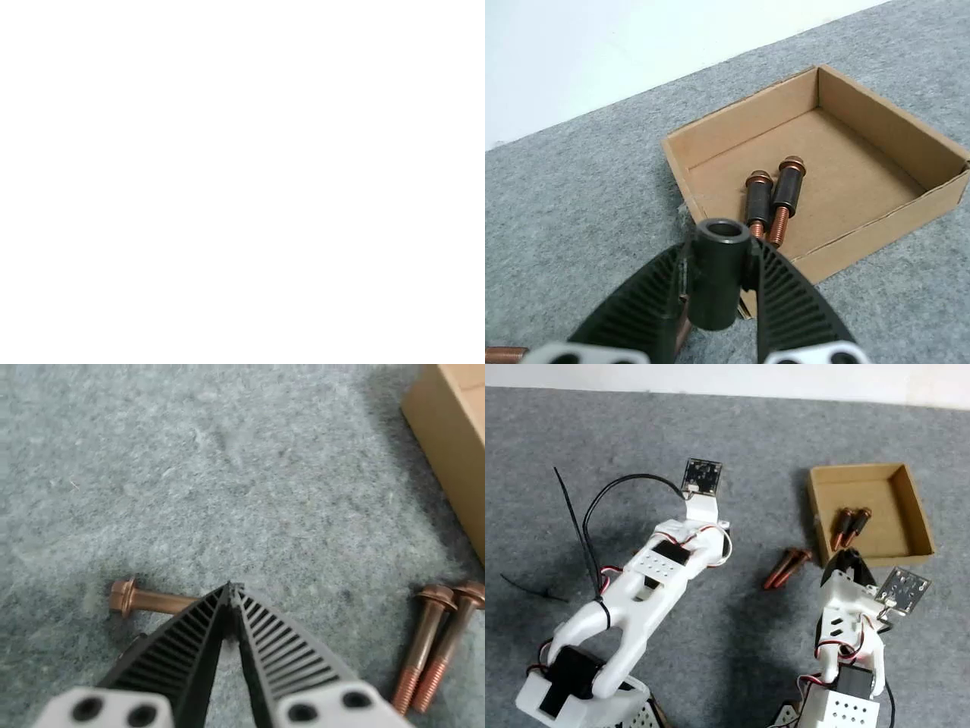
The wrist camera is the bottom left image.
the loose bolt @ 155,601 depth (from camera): 17 cm.
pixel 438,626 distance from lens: 19 cm.
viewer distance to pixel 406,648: 19 cm.
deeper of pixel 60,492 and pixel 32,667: Pixel 60,492.
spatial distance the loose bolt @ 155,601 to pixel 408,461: 18 cm.
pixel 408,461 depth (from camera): 23 cm.
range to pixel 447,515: 22 cm.
